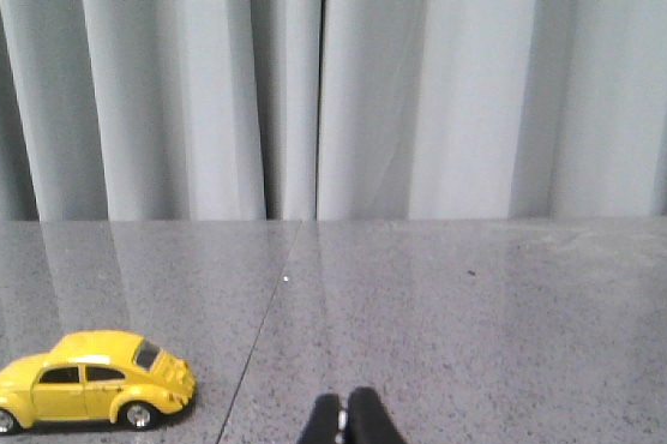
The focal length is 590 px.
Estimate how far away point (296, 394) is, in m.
0.335
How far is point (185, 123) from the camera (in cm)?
67.8
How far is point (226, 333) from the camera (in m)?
0.415
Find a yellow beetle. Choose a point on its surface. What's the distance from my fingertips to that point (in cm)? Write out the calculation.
Where the fingertips would meet: at (356, 436), depth ~ 11.7 cm
Yellow beetle: at (101, 375), depth ~ 29.9 cm
Ahead = object depth - fingertip depth = 29.9 - 11.7 = 18.2 cm
Right of the fingertips ~ -12.4 cm
Down from the fingertips ~ 1.9 cm
Straight-line distance = sqrt(ahead**2 + right**2 + down**2) = sqrt(18.2**2 + (-12.4)**2 + 1.9**2) = 22.1 cm
